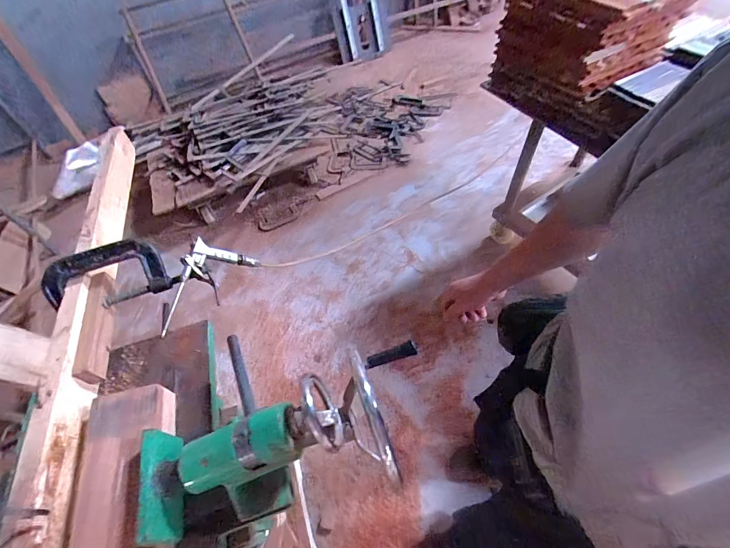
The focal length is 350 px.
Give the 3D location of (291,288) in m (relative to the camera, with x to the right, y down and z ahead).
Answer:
(-0.360, 0.069, 1.709)

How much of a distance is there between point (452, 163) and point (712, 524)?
2113 millimetres

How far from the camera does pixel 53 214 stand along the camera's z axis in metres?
1.95

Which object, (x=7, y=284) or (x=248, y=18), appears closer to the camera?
(x=7, y=284)

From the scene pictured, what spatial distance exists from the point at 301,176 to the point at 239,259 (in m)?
1.47

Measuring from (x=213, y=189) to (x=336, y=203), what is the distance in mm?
663

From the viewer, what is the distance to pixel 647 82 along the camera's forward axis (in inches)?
34.49

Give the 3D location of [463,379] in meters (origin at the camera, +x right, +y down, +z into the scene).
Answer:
(0.384, 0.407, 1.349)

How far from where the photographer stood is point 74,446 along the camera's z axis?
47.7cm

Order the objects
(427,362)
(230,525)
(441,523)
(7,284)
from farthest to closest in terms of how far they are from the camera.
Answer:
(7,284)
(427,362)
(441,523)
(230,525)

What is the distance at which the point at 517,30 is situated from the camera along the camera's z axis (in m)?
0.99

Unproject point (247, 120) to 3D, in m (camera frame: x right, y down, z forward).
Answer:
(-0.665, -0.870, 1.969)

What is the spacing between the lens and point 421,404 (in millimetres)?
1317

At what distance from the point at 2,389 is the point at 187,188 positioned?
1107 mm

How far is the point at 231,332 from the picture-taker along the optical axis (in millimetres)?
1617

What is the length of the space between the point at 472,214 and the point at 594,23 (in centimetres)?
100.3

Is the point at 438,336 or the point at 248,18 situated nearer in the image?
the point at 438,336

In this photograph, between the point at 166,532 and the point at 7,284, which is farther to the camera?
the point at 7,284

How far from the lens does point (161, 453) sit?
1.418 feet

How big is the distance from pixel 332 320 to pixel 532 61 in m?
1.18

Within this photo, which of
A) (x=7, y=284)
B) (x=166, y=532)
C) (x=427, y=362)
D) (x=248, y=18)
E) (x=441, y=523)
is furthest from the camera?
(x=248, y=18)

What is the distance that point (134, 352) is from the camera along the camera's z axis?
59.2cm

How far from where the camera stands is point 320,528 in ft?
3.67
